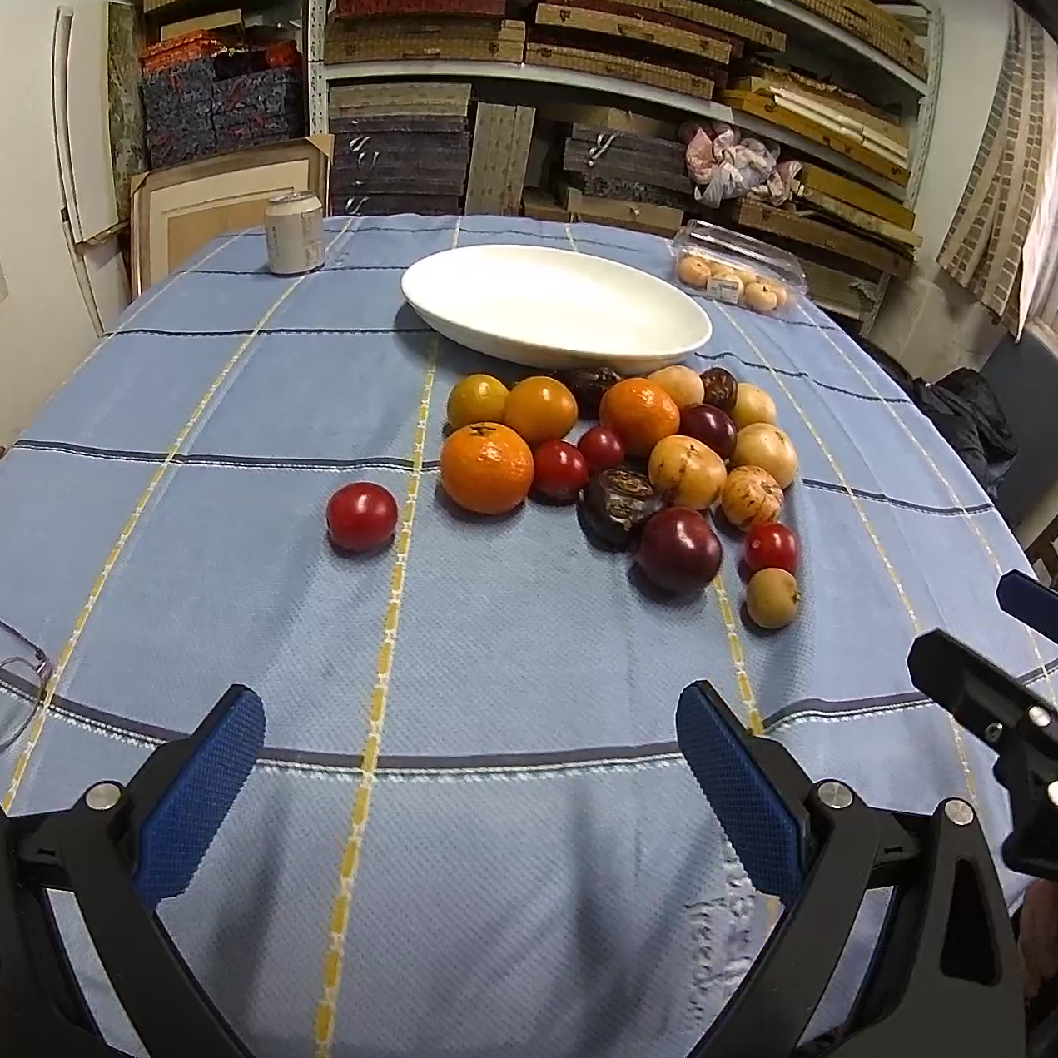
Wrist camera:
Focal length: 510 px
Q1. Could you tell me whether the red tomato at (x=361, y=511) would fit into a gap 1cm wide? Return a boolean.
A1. False

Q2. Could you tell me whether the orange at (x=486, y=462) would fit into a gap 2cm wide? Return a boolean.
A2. False

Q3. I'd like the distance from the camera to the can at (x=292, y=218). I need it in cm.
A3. 43.0cm.

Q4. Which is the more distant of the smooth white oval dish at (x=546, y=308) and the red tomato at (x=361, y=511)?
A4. The smooth white oval dish.

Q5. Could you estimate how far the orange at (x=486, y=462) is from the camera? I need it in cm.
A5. 23.7cm.

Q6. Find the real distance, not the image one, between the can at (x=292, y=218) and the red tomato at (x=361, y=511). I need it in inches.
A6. 16.0in.

